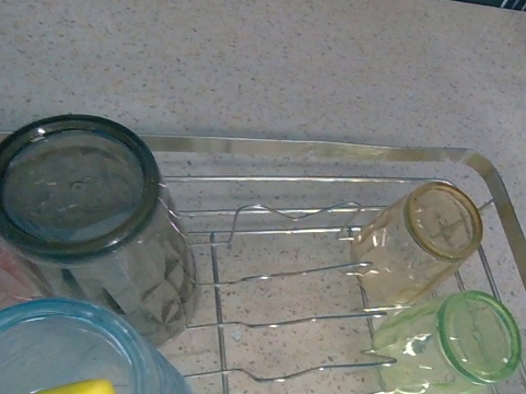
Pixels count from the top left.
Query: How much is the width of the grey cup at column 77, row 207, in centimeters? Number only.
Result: 5.9
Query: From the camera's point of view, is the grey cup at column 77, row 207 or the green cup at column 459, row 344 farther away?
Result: green cup
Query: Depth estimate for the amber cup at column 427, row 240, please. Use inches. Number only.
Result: 10.3
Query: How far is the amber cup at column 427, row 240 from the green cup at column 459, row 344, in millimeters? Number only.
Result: 65
